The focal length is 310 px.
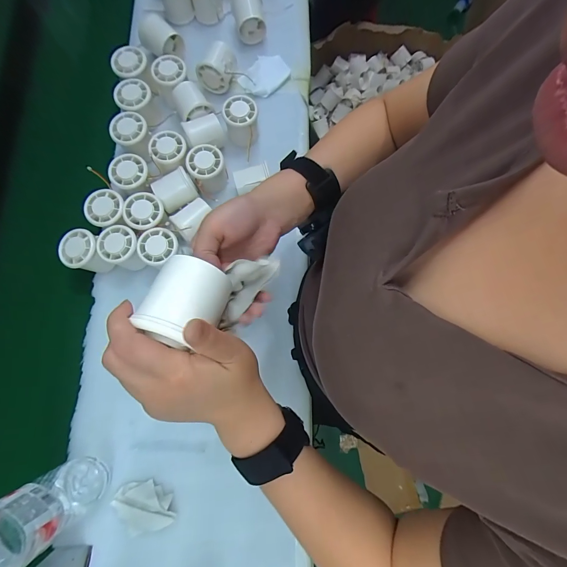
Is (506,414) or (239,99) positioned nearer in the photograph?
(506,414)

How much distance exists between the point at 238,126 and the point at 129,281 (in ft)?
0.97

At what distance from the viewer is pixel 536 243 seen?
5.34 inches

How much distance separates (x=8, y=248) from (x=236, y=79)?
1.40 metres

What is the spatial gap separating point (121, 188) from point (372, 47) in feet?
3.47

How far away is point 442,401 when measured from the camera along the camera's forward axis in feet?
0.49

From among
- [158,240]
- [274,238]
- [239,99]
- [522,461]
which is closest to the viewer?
[522,461]

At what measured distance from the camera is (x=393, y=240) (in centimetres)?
19.1

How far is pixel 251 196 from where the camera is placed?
10.16 inches

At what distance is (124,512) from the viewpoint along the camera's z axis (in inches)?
16.06

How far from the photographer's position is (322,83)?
109.4cm

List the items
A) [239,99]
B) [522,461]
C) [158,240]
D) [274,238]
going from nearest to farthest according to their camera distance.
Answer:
[522,461]
[274,238]
[158,240]
[239,99]

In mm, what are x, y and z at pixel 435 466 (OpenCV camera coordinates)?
(75, 91, 151)

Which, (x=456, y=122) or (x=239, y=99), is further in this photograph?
(x=239, y=99)

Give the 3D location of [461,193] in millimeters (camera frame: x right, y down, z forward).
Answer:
(90, -45, 154)

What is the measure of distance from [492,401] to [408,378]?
3.8cm

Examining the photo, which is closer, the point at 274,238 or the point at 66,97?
the point at 274,238

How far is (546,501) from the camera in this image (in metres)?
0.12

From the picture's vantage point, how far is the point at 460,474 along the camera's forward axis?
0.460 feet

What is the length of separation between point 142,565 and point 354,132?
0.60 meters

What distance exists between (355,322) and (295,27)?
74.4 centimetres

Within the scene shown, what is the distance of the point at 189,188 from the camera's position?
459mm

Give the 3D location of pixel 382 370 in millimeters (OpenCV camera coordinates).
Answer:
(57, 50, 175)
